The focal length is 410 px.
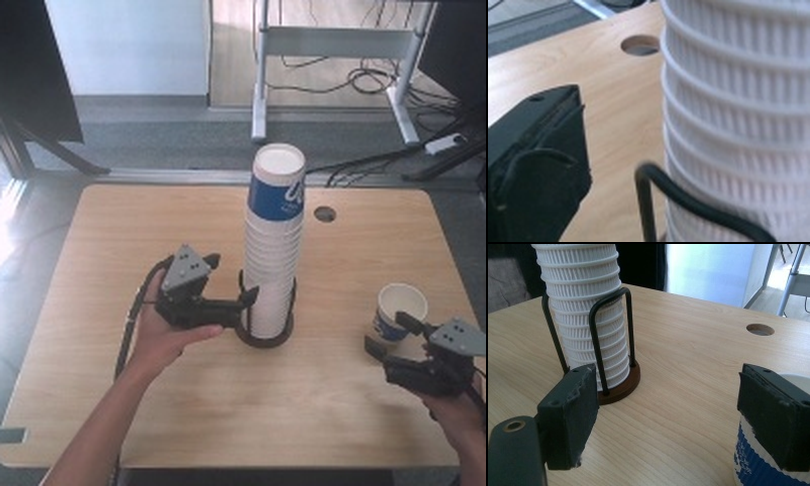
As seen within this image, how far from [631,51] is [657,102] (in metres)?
0.104

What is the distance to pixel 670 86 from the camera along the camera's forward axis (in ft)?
0.443

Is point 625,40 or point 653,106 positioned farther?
point 625,40

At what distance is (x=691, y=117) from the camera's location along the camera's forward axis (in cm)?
12.9

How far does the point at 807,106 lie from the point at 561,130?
64 mm

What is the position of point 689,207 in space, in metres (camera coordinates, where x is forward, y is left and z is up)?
(0.146, -0.015, -0.031)

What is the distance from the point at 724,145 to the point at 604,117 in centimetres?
26.9

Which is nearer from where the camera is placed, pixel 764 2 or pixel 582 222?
pixel 764 2

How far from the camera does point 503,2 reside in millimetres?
2010

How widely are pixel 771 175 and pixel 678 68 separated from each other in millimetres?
45

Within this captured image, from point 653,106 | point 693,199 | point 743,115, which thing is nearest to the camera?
point 743,115

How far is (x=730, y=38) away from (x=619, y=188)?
0.234m

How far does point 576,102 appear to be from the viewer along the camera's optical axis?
0.334ft

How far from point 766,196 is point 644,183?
0.060 m

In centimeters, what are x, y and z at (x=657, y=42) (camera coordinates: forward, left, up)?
(49.2, -1.2, 9.5)

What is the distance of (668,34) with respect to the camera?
0.411 feet

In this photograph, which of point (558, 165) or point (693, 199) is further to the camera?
point (693, 199)

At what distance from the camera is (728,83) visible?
0.111 m

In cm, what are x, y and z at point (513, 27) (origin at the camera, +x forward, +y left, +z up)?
(183.3, 56.2, 39.8)

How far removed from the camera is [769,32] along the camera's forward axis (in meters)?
0.095

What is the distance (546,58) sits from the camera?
0.468 metres

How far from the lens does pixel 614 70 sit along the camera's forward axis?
447 millimetres

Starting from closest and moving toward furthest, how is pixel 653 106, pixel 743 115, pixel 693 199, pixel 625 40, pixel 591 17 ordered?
pixel 743 115
pixel 693 199
pixel 653 106
pixel 625 40
pixel 591 17
